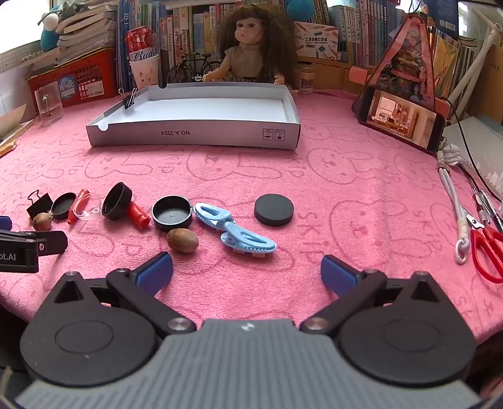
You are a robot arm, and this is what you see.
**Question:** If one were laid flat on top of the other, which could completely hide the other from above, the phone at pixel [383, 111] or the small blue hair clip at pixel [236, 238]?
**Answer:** the phone

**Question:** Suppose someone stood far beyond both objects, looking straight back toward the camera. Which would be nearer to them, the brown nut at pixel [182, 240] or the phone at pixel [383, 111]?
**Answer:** the phone

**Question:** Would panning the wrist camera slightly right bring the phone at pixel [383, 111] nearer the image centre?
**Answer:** yes

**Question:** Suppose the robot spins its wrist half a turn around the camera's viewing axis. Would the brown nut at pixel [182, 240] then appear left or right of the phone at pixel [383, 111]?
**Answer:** right

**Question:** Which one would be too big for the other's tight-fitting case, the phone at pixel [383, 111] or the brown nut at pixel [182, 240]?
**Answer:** the phone

